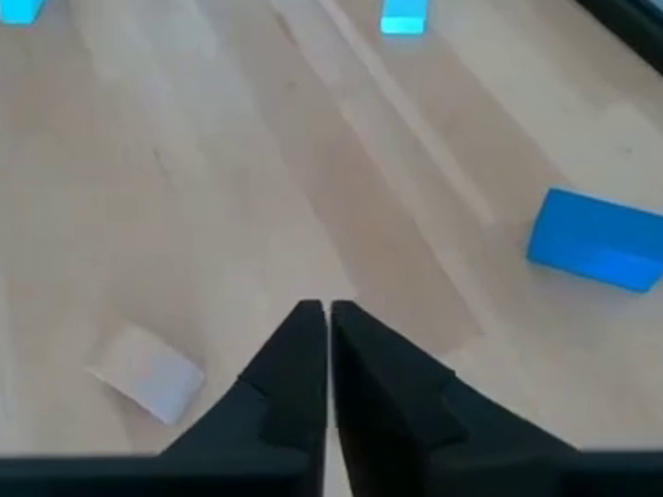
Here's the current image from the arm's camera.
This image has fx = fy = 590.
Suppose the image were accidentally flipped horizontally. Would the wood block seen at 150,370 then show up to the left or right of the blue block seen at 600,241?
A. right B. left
A
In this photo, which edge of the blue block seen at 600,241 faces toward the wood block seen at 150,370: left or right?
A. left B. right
A
